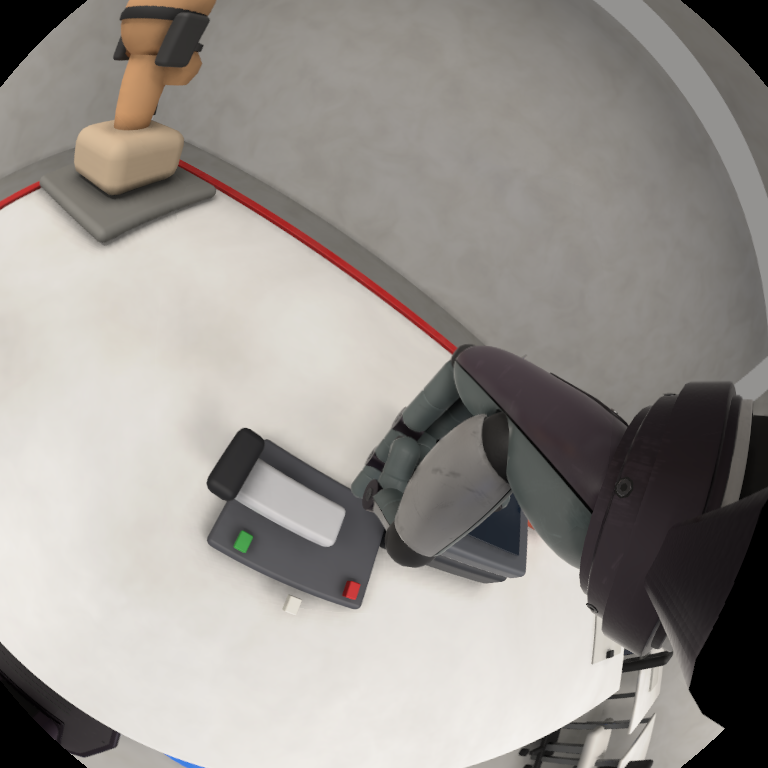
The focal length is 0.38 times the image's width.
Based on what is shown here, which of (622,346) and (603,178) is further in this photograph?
(622,346)

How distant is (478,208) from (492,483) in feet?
8.401

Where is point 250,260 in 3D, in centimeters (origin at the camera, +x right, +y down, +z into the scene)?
(-28.2, -26.1, 53.6)

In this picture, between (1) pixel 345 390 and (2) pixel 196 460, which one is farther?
(1) pixel 345 390

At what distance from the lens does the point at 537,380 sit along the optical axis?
7.9 centimetres

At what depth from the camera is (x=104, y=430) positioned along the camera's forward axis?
241 millimetres

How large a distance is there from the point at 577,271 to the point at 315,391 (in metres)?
2.666

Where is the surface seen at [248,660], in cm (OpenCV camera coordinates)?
(-15.6, 31.9, 20.2)

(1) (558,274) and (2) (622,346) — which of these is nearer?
(1) (558,274)

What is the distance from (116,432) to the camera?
0.825 feet

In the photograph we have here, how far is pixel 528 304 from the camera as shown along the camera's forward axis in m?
2.466

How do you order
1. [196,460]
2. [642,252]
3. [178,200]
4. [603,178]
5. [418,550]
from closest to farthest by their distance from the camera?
[418,550], [196,460], [178,200], [603,178], [642,252]

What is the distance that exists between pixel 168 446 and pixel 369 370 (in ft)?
1.258

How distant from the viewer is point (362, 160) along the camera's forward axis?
196.5 cm

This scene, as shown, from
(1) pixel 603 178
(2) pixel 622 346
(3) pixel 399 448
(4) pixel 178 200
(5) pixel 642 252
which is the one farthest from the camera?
(2) pixel 622 346

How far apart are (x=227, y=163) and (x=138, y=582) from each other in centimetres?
340.1

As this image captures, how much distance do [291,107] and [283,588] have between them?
311.7cm

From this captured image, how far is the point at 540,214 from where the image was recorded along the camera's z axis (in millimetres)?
1892

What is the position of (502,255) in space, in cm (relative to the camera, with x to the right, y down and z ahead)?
(103.5, -112.2, 224.1)

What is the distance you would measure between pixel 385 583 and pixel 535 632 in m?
0.450

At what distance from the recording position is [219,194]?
59.0 centimetres

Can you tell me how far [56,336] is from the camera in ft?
0.745

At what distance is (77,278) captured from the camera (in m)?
0.275
